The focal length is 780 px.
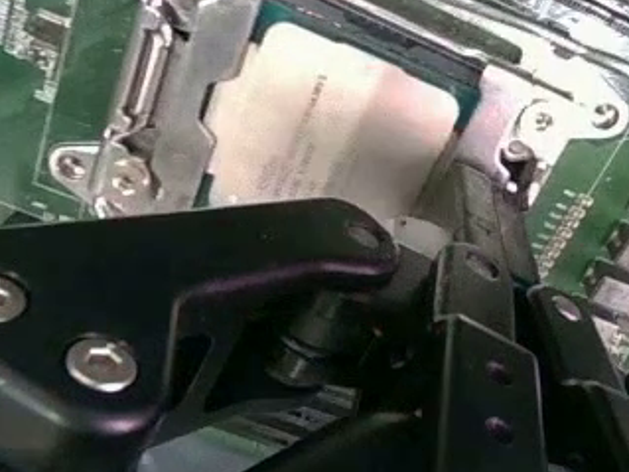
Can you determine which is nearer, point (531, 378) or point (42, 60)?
point (531, 378)

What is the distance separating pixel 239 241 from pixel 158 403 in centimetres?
3.0

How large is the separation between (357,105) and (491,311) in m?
0.05

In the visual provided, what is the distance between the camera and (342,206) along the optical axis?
0.12m

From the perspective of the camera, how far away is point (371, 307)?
110mm

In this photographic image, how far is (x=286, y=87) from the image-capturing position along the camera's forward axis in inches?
5.83

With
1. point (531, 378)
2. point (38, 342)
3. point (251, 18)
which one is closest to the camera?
point (38, 342)

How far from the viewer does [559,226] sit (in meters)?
0.16

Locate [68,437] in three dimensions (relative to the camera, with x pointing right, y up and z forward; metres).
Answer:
(-0.021, -0.017, 0.069)

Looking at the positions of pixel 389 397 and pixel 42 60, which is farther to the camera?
pixel 42 60

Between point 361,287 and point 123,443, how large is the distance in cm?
4.6

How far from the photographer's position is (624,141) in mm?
152

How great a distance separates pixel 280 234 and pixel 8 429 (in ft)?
0.14

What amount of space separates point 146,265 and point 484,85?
82 mm

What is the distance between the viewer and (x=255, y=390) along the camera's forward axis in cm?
10.7

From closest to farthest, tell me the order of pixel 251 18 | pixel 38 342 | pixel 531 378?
pixel 38 342 → pixel 531 378 → pixel 251 18

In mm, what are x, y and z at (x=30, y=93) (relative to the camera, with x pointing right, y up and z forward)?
(-56, 28, 165)

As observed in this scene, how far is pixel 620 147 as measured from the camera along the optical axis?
0.15m

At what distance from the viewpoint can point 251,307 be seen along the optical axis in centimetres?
9.8

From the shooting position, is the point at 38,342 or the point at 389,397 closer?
the point at 38,342

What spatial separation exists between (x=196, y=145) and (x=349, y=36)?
37 millimetres

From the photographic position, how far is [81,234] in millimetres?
88

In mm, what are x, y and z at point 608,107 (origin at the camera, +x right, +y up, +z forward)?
(58, 25, 149)
